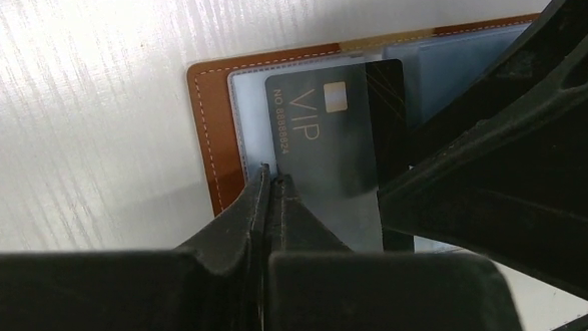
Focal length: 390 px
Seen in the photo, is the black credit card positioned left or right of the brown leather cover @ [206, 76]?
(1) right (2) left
1
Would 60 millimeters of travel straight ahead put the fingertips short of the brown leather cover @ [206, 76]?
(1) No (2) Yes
1
